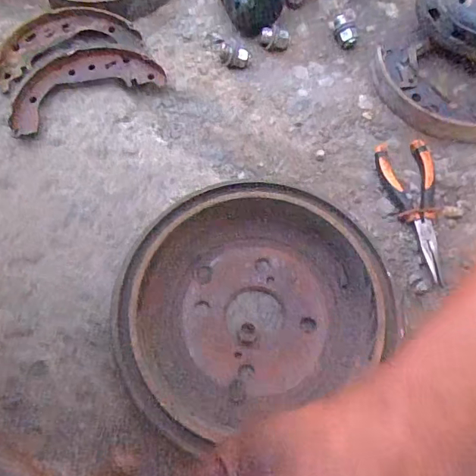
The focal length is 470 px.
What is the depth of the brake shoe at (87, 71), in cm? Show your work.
Opposite edges: (9, 126), (162, 68)
True span across the line of sight: about 19.0 cm
Span in the image = sqrt((162 - 9)^2 + (126 - 68)^2) = 164 px
Distance = focal length * true span / span in the image = 470 * 19.0 / 164 = 54.5 cm
